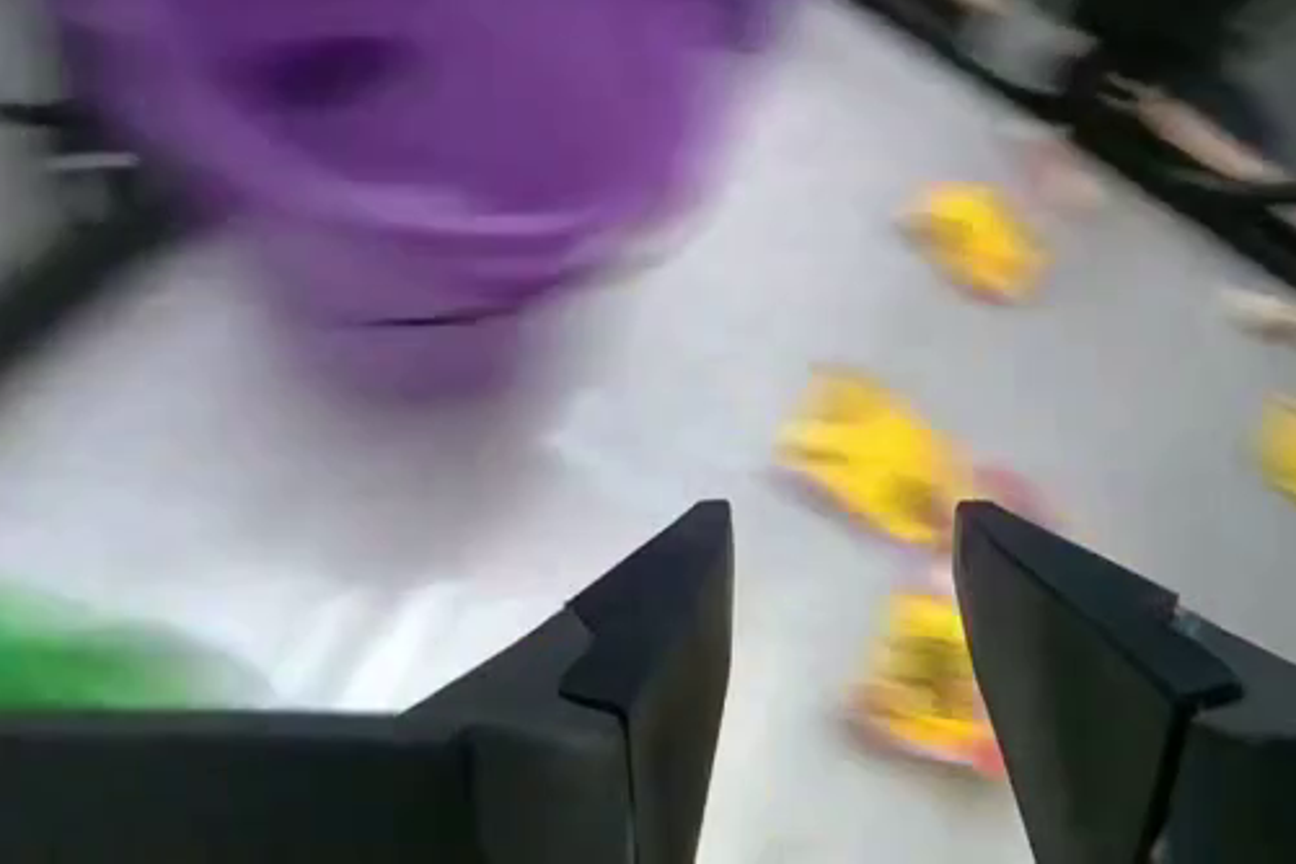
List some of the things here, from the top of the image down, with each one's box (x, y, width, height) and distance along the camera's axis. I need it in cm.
1. yellow snack packet: [908, 184, 142, 119]; 51.1 cm
2. yellow snack packet: [779, 373, 186, 173]; 39.2 cm
3. yellow snack packet: [856, 590, 145, 186]; 32.6 cm

